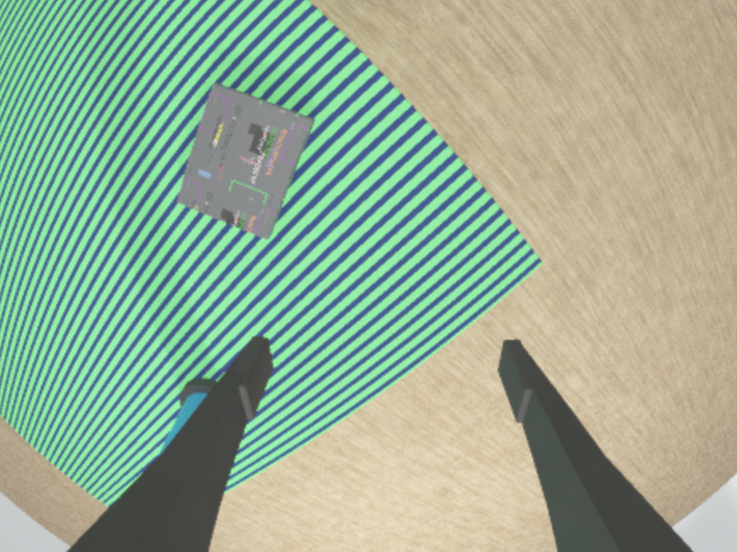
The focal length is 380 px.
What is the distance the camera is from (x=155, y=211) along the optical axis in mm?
399

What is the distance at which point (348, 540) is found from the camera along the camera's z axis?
6.052 ft

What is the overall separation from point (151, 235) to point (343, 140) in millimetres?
257

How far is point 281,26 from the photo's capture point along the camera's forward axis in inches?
12.70

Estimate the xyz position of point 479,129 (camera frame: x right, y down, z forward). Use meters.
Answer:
(0.313, -0.409, 0.994)

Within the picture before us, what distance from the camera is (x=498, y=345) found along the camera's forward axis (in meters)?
1.290

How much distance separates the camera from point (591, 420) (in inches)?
58.92

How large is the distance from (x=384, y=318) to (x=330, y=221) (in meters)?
0.134

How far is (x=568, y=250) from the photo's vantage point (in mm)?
1148

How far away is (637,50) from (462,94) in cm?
65.6

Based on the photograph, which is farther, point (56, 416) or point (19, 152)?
point (56, 416)

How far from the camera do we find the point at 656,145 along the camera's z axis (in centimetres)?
99.6

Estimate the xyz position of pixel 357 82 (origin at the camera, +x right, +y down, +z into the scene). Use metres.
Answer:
(-0.013, -0.193, 0.349)

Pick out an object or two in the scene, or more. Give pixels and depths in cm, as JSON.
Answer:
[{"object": "box", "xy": [243, 160], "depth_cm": 35.8}]

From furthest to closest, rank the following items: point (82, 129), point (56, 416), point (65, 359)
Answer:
point (56, 416) > point (65, 359) > point (82, 129)

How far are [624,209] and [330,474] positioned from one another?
1594 millimetres

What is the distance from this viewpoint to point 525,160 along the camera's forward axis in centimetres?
102.9
